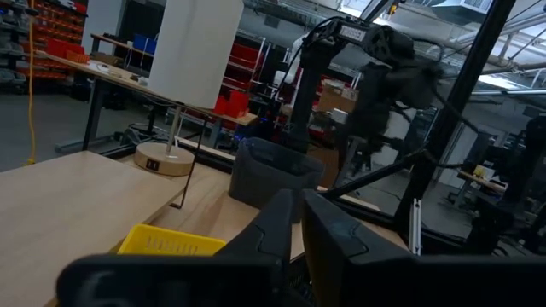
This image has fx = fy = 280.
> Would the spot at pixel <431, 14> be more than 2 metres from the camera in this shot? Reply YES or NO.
YES.
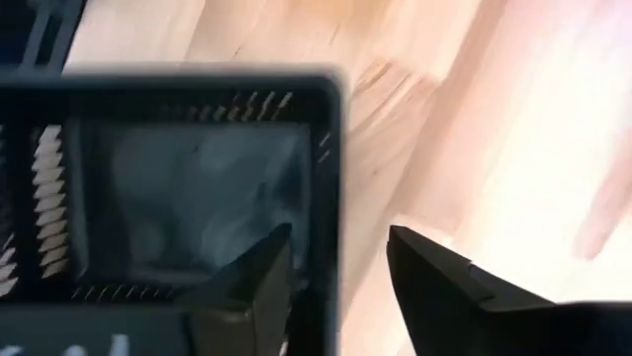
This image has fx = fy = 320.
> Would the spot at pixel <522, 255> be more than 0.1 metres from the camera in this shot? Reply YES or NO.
YES.
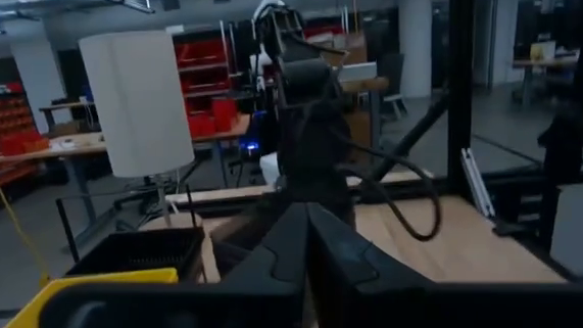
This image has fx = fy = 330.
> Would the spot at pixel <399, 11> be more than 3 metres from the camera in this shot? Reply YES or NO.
YES.
